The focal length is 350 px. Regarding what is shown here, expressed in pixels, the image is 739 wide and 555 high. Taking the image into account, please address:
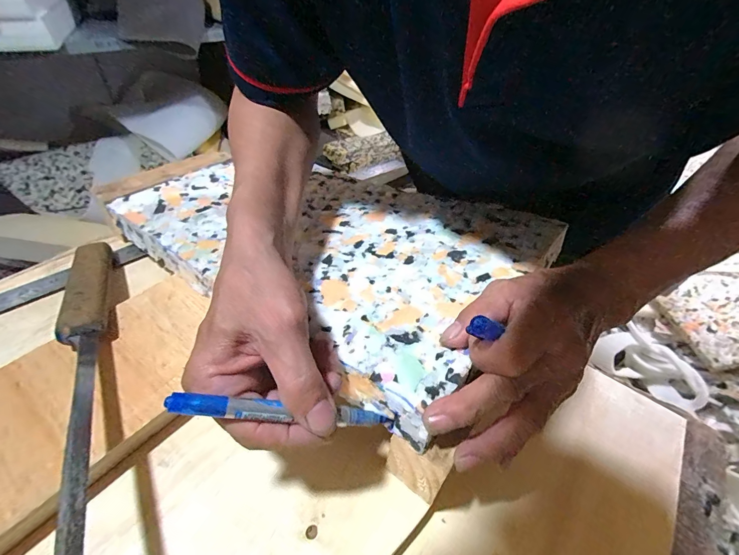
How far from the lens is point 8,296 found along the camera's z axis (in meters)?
0.352

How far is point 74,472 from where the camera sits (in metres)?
0.190

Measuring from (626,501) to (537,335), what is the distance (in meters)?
0.185

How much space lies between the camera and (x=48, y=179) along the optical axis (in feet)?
4.434

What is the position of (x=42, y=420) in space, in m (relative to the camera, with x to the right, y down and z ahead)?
(-0.227, 0.099, 0.243)

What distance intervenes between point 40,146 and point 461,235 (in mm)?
1769

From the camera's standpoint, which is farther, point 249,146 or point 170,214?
point 170,214

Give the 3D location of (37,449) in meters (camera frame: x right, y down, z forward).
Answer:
(-0.218, 0.113, 0.229)

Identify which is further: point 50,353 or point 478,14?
point 50,353

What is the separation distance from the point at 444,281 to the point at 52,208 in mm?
1675

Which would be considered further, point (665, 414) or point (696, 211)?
point (665, 414)

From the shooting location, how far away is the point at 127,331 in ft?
0.996

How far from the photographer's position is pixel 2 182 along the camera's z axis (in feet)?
4.317

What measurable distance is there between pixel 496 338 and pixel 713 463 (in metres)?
0.283

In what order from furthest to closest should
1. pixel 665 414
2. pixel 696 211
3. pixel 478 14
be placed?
pixel 665 414
pixel 696 211
pixel 478 14

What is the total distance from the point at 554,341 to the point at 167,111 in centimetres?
180.8

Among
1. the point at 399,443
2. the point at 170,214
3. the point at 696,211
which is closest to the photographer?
the point at 399,443

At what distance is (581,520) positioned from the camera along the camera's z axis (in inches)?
10.07

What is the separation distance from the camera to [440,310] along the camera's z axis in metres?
0.259

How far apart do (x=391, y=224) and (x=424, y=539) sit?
10.73 inches

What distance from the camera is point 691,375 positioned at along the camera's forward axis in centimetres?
100.4

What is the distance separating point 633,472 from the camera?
28.2cm

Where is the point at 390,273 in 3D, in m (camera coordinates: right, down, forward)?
(0.018, -0.004, 0.301)
